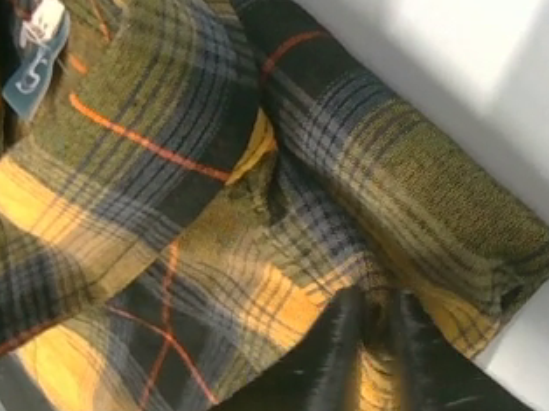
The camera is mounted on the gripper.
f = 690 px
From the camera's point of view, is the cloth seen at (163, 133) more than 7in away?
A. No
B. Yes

A.

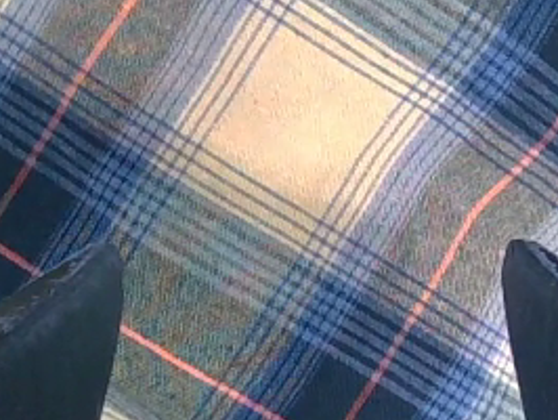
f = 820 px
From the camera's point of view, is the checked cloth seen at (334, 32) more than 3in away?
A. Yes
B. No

A.

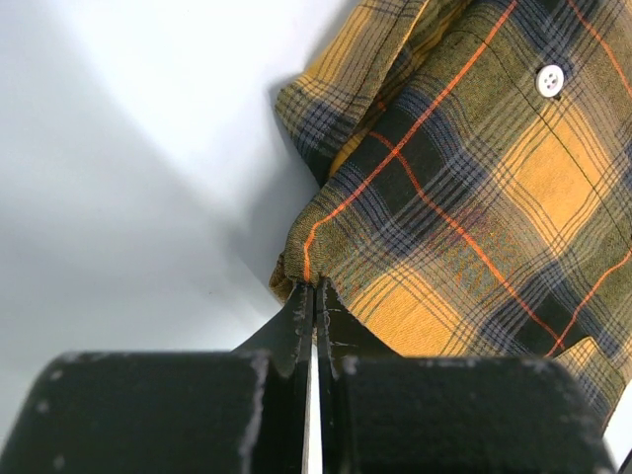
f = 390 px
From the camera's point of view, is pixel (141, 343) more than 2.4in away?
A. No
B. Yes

B.

